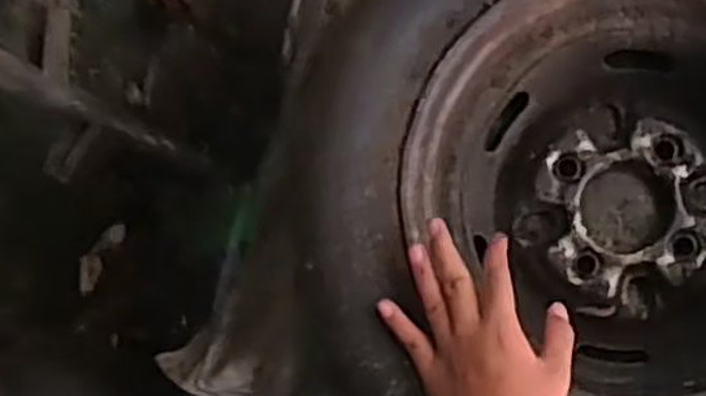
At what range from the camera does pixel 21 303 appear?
1.255 metres

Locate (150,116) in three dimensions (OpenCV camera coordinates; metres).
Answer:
(-0.288, -0.116, 1.409)

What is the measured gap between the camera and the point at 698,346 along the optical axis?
2.260 feet

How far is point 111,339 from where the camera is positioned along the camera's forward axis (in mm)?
1339

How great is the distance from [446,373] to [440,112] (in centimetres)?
19.2

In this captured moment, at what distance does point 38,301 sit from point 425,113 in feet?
2.601

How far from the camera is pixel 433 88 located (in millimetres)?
664

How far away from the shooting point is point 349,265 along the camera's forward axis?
63.8 centimetres

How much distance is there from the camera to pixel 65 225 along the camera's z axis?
1.315 m

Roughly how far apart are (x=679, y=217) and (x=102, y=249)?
0.906 meters

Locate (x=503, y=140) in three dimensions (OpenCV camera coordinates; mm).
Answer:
(129, -48, 771)

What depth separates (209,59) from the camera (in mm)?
1276

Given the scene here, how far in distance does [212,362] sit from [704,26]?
475 millimetres

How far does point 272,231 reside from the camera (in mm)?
797

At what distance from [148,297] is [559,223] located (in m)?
0.754

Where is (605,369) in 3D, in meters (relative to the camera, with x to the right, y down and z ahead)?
(0.191, 0.130, 0.668)

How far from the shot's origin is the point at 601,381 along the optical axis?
648mm
